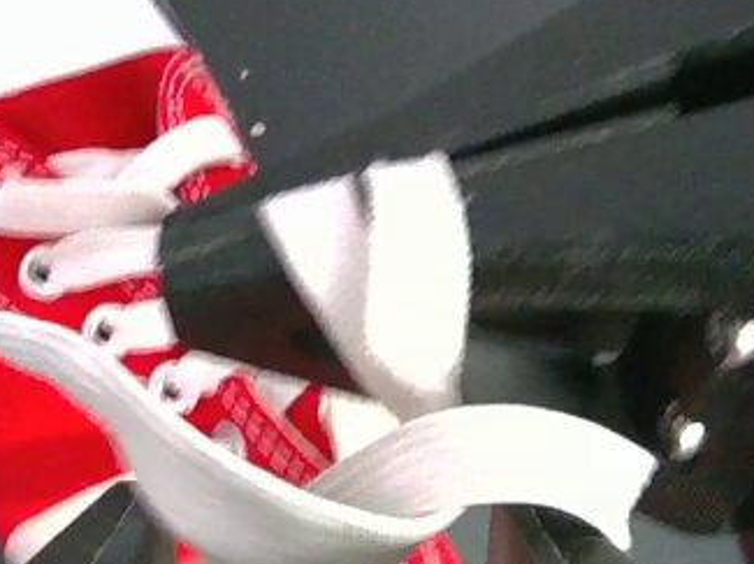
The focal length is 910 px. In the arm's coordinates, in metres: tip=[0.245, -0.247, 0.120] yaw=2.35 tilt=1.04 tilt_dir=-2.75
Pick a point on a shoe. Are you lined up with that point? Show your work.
Shoe: at (22, 117)
Spot straight below the gripper: (331, 530)
Gap right in the picture ≈ -0.026 m
Gap up in the picture ≈ 0.082 m
Picture right, in the arm's axes = (cos(yaw), sin(yaw)) = (cos(2.35), sin(2.35)) = (-0.703, 0.711)
Picture up, in the arm's axes = (-sin(yaw), cos(yaw)) = (-0.711, -0.703)
Move = gap right * picture right + gap up * picture up = -0.026 * (-0.703, 0.711) + 0.082 * (-0.711, -0.703) = (-0.040, -0.076) m
Target = tip + move = (0.245, -0.247) + (-0.040, -0.076) = (0.205, -0.323) m
Distance to move = sqrt((-0.040)^2 + (-0.076)^2) = 0.086 m
Lined up (within 0.02 m)? 0.086 >= 0.02, so no
